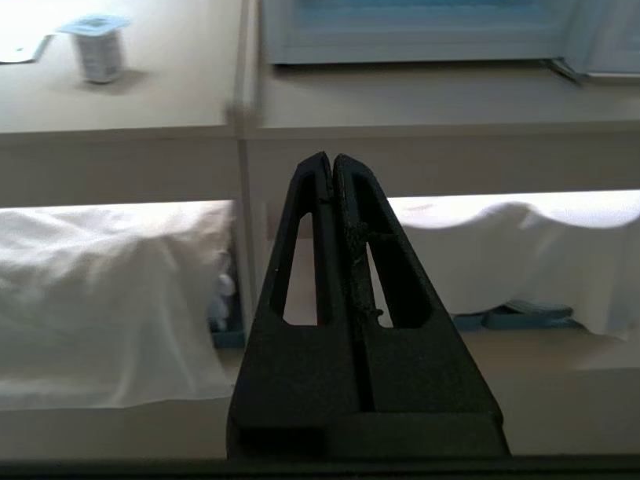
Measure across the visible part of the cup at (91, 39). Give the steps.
Actual size ~ 7.5 cm
Edges: (86, 81), (94, 15)
Size in the image = sqrt((94 - 86)**2 + (81 - 15)**2) = 66 px
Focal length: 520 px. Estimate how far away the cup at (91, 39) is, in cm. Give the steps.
Depth = focal length * actual size / size in the image = 520 * 7.5 / 66 = 59.1 cm
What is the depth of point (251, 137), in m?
0.532
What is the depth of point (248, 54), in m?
0.598
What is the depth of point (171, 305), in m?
0.816
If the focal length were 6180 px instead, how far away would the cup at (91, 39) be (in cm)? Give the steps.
Depth = focal length * actual size / size in the image = 6180 * 7.5 / 66 = 702.3 cm
